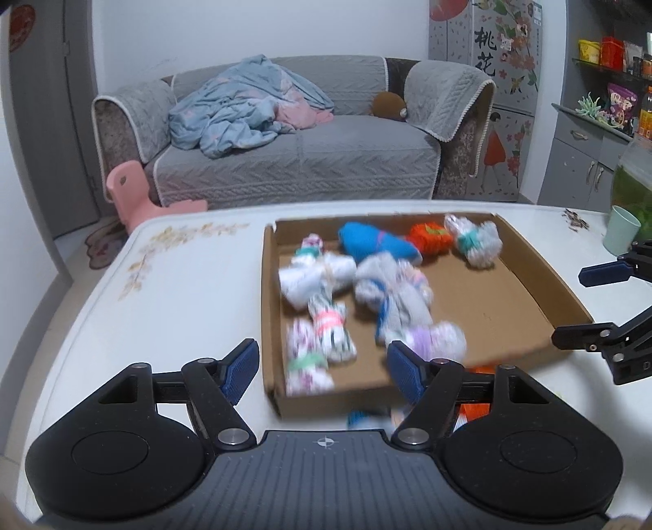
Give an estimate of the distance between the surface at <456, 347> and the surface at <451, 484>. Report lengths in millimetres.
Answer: 197
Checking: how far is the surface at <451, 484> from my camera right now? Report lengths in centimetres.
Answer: 4.1
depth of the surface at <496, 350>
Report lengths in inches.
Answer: 10.3
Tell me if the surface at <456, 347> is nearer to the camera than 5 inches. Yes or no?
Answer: No
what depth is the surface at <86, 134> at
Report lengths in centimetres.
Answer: 124.8
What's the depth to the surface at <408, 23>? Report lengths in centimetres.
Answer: 127.1
